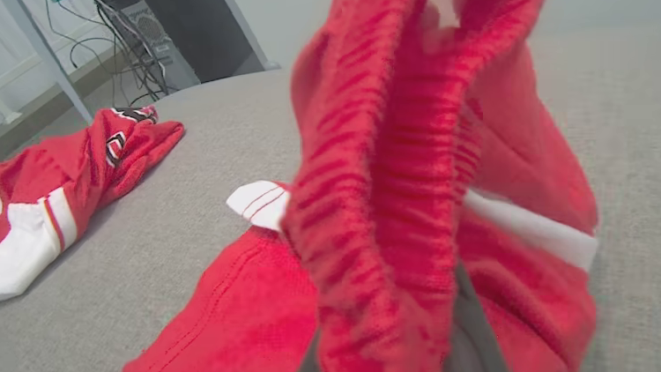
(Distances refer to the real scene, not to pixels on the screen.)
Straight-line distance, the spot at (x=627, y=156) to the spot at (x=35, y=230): 389 mm.
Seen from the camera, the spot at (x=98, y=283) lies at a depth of 303 mm.
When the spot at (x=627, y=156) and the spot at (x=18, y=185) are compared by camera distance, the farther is the spot at (x=18, y=185).
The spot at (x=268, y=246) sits 232 mm from the camera.
